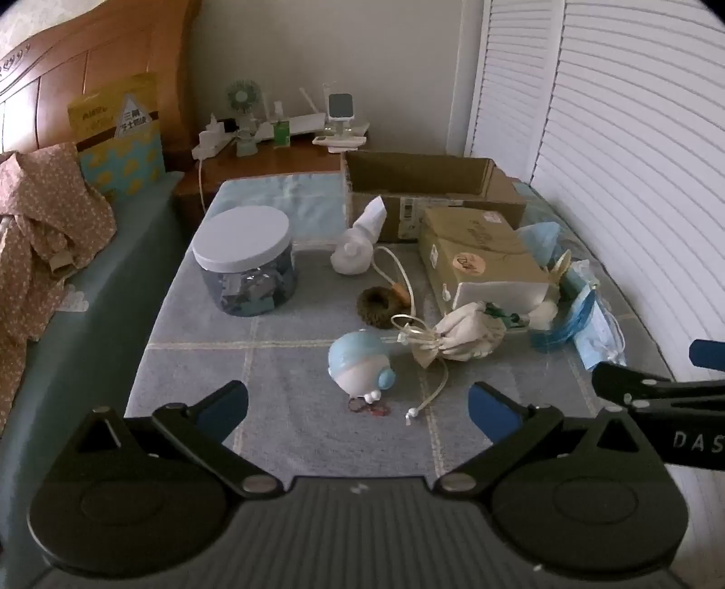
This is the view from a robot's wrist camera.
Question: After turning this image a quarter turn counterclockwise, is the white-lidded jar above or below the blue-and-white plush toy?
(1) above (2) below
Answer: 2

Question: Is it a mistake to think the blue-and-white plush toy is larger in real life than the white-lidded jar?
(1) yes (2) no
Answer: 1

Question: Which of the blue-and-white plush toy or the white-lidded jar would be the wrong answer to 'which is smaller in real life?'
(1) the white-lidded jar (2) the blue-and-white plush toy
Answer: 1

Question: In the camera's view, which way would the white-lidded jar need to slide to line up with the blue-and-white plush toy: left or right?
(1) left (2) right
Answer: 2

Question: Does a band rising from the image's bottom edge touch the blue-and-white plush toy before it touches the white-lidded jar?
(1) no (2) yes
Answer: 2

